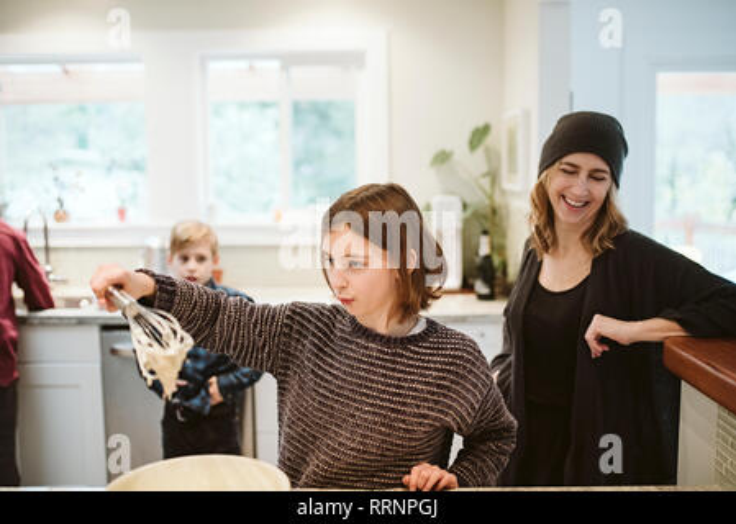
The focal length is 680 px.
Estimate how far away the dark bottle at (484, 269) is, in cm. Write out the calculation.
Edges: (487, 230), (483, 299)
Actual span ≈ 26.6 cm
Span in pixels = sqrt((487 - 483)^2 + (299 - 230)^2) = 69 px
Distance = focal length * actual span / span in pixels = 680 * 26.6 / 69 = 262.1 cm
